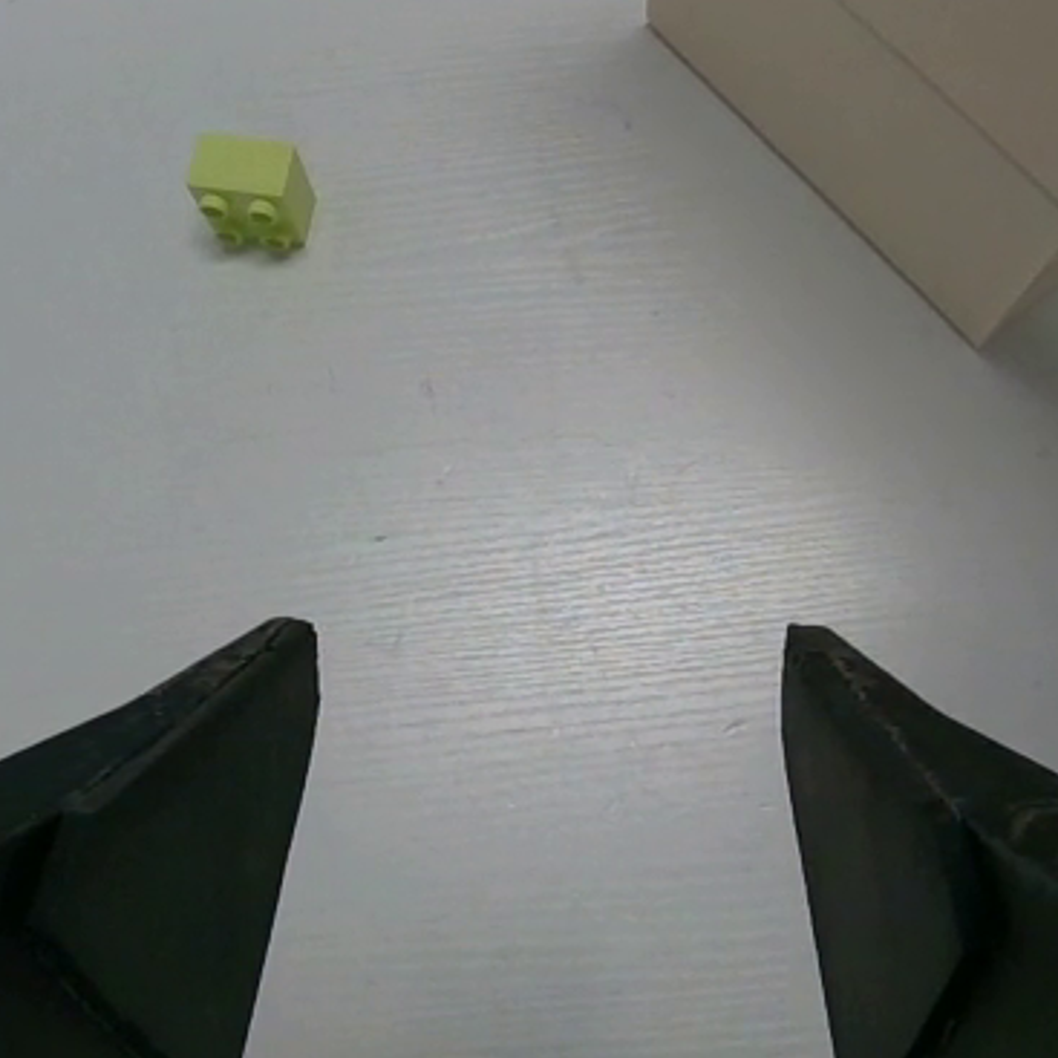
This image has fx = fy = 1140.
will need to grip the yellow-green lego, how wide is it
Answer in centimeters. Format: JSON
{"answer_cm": 4.0}
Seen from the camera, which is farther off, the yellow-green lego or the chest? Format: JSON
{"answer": "yellow-green lego"}
